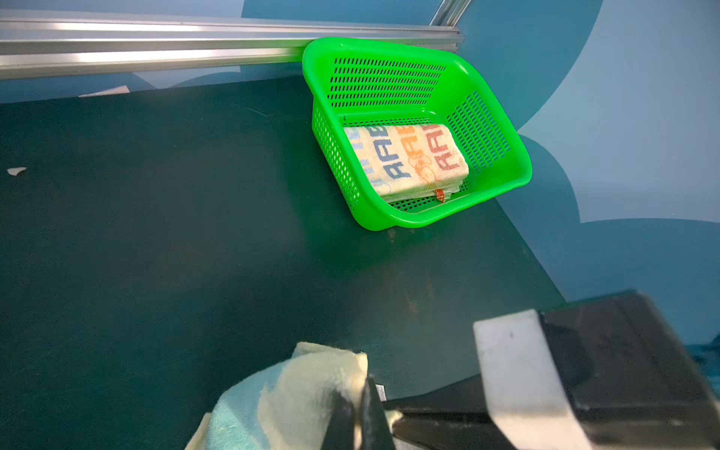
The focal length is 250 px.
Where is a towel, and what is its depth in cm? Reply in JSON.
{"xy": [411, 158], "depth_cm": 42.6}
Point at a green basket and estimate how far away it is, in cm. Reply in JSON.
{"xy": [376, 83], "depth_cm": 40.1}
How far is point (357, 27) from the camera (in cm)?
38.5
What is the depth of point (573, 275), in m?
0.547
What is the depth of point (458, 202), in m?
0.335
